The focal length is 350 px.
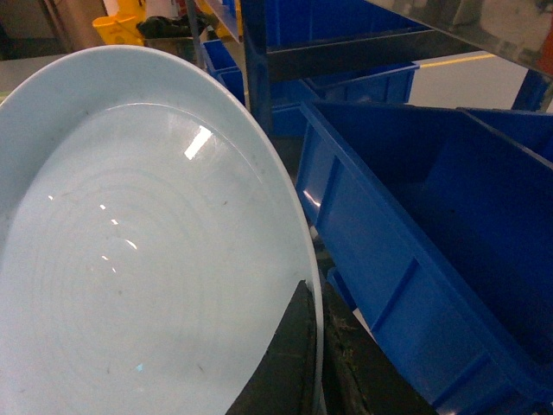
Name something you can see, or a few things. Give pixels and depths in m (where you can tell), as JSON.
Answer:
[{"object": "tilted dark-blue crate", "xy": [432, 243]}, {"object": "blue tray", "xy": [380, 233], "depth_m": 0.390}]

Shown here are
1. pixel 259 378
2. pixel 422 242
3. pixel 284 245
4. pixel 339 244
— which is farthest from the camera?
pixel 339 244

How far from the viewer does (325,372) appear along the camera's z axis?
0.08 m

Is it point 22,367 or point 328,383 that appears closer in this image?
point 328,383

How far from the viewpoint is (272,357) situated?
2.70 inches

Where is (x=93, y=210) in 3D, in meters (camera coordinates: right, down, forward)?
(-0.075, -0.002, 0.136)

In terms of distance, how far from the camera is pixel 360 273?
0.45 m

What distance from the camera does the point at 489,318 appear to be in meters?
0.27

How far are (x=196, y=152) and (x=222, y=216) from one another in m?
0.02

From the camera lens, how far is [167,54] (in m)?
0.11

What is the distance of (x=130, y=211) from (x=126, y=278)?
0.03 meters

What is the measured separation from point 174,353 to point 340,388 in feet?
0.23

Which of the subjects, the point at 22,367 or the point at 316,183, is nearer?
the point at 22,367

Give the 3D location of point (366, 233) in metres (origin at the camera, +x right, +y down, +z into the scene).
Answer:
(0.102, 0.023, 0.420)

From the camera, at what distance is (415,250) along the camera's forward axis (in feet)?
1.06

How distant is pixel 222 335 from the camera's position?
113mm

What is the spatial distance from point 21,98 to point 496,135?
2.268 ft

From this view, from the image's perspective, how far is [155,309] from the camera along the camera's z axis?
124 mm
